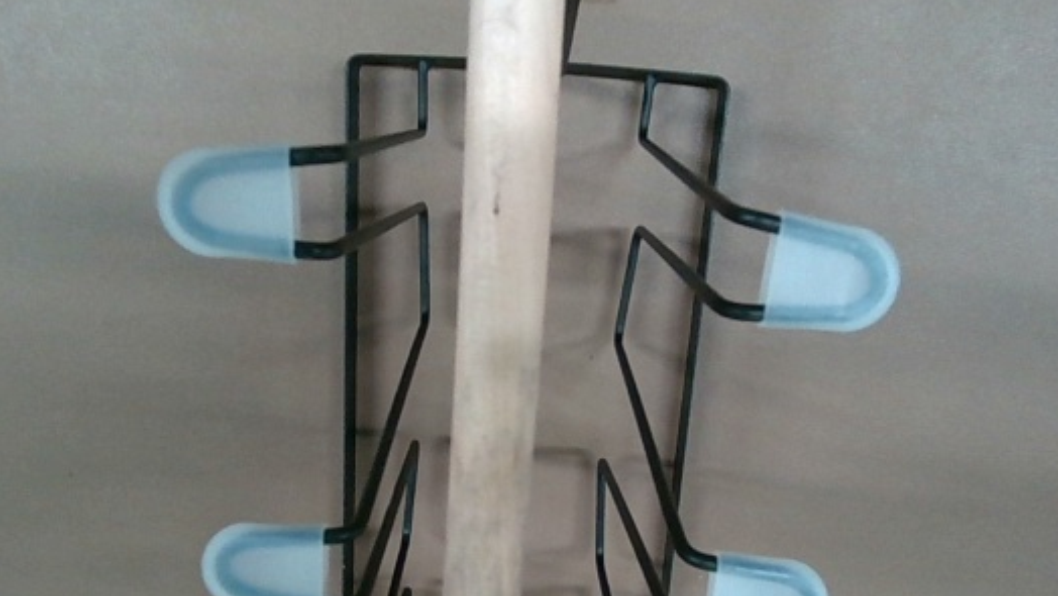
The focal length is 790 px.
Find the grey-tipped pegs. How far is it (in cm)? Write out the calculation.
Pixel: (231, 203)
Endpoints: (158, 205), (297, 205)
Apparent span = 297 - 158 = 139 px
True span ≈ 2.4 cm
Distance = focal length · true span / apparent span = 790 · 2.4 / 139 = 13.6 cm
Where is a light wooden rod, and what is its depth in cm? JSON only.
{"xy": [497, 271], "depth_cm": 11.7}
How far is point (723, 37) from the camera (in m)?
0.269
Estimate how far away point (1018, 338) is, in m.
0.290
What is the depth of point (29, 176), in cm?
29.1
